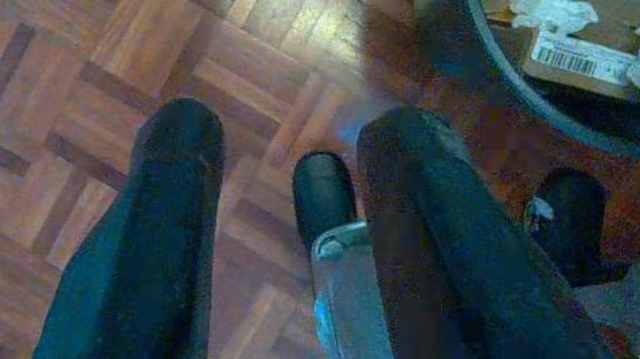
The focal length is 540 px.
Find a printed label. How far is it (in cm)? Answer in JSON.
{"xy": [565, 53], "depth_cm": 42.1}
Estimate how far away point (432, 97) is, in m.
0.62
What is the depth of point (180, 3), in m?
0.63
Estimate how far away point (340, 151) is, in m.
0.63
